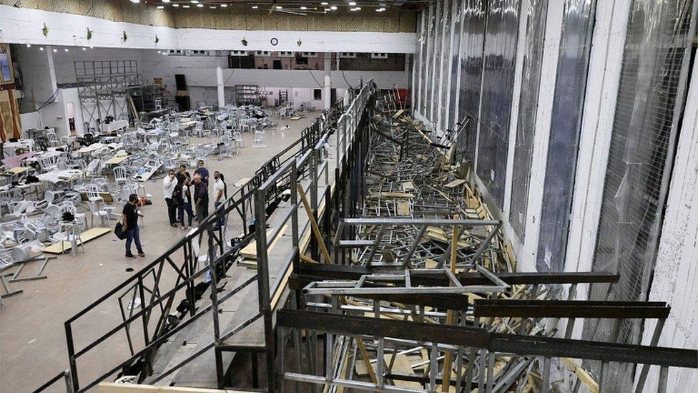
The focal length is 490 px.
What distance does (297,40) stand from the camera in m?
32.0

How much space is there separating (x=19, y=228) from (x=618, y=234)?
12.3 m

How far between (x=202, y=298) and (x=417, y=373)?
10.7 feet

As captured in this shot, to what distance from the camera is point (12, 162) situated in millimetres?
17516

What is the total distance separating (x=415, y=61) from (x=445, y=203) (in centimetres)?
2269

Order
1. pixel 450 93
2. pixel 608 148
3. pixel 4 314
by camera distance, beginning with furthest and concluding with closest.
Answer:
pixel 450 93, pixel 4 314, pixel 608 148

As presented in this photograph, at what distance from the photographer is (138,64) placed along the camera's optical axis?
1449 inches

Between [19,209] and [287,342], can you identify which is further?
[19,209]

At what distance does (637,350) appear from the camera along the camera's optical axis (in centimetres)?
301

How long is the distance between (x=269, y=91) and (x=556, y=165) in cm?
3609

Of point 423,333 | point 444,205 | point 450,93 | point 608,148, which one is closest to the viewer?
point 423,333

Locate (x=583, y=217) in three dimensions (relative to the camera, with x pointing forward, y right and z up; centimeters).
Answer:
(541, 259, -23)

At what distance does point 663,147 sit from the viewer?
12.5ft

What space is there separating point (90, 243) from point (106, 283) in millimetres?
2699

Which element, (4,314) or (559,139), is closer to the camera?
(559,139)

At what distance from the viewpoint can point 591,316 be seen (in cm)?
347

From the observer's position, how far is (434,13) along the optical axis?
80.4 ft

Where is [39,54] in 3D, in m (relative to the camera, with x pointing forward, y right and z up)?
(24.11, -15.25, 6.98)

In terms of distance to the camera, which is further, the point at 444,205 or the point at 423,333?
the point at 444,205

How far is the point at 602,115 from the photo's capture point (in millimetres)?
4992

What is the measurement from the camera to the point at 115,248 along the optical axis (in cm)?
1171

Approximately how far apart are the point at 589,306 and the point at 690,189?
3.53 ft

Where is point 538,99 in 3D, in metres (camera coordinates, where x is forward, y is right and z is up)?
(7.48, 2.89, 1.48)
